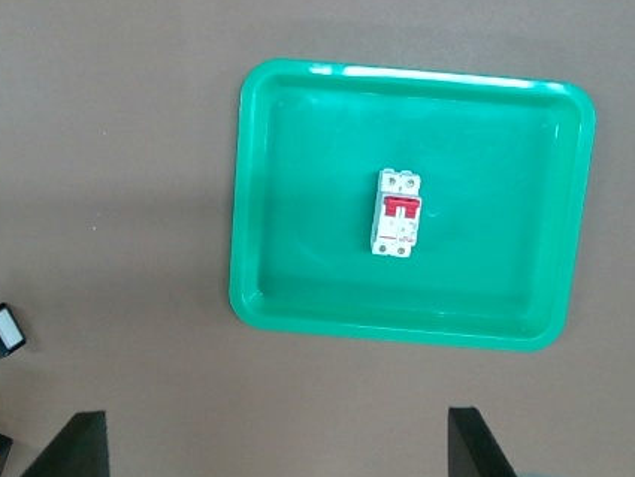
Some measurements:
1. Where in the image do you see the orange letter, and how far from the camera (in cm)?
The camera can't see the orange letter from here.
